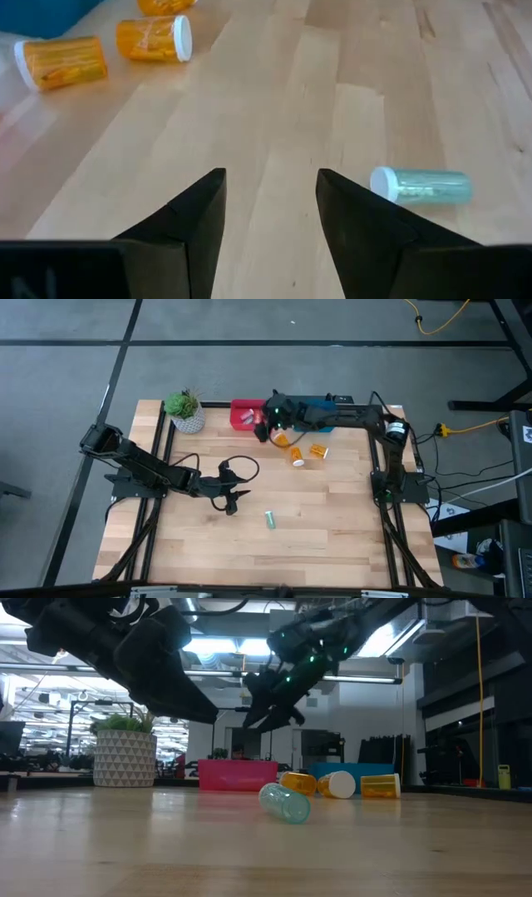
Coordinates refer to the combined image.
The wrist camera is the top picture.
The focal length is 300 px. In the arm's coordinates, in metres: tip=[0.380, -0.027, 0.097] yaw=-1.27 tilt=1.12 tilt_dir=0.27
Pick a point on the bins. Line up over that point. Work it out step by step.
Bins: pixel (45, 2)
Going straight down, the gripper lands at: (250, 284)
Offset right in the image ~ -0.217 m
Offset up in the image ~ 0.261 m
Image right, in the arm's axes = (cos(yaw), sin(yaw)) = (cos(-1.27), sin(-1.27)) = (0.296, -0.955)
Image up, in the arm's axes = (-sin(yaw), cos(yaw)) = (0.955, 0.296)
Move = offset right * image right + offset up * image up = -0.217 * (0.296, -0.955) + 0.261 * (0.955, 0.296) = (0.185, 0.284) m
Target = tip + move = (0.380, -0.027) + (0.185, 0.284) = (0.565, 0.257) m
Length of the move = sqrt(0.185**2 + 0.284**2) = 0.339 m
Lined up before moving (within 0.02 m)? 0.339 >= 0.02, so no
